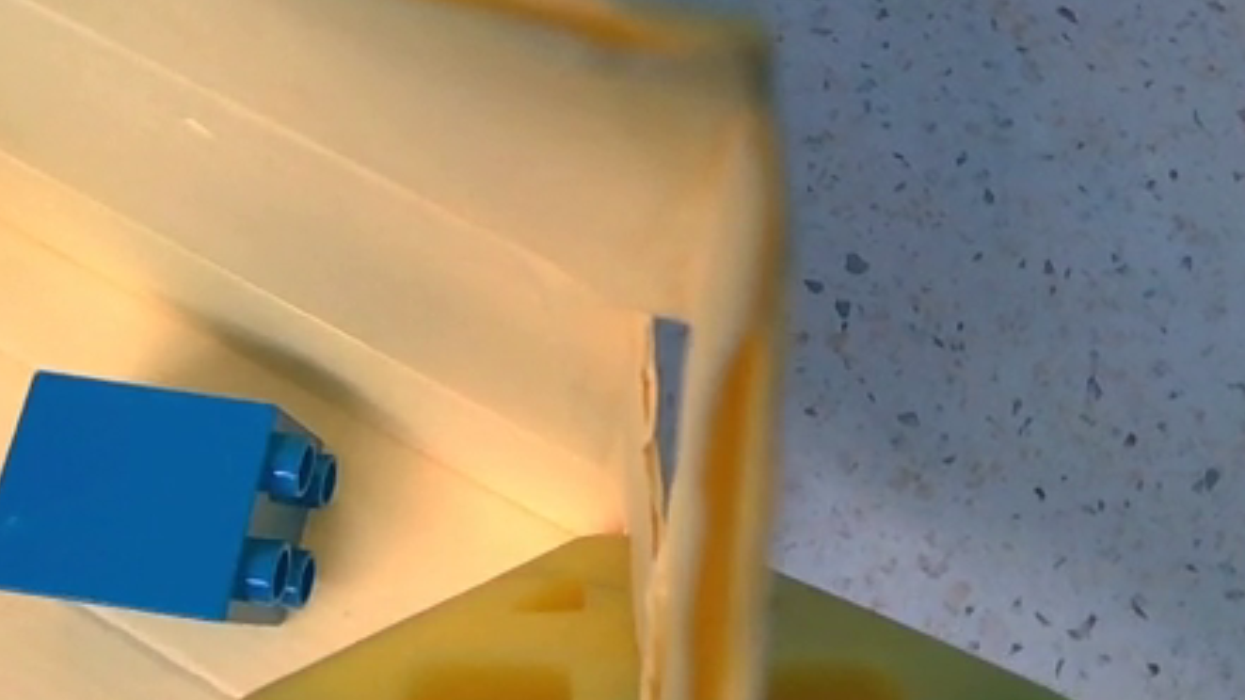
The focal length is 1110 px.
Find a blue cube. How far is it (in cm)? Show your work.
Position in the image: (139, 501)
Endpoints: (1, 477), (303, 521)
Apparent size = sqrt((303 - 1)^2 + (521 - 477)^2) = 305 px
Physical size ≈ 4.5 cm
Depth = focal length * physical size / apparent size = 1110 * 4.5 / 305 = 16.4 cm
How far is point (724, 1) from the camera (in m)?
0.226
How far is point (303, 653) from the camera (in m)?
0.183
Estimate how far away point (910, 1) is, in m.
0.225
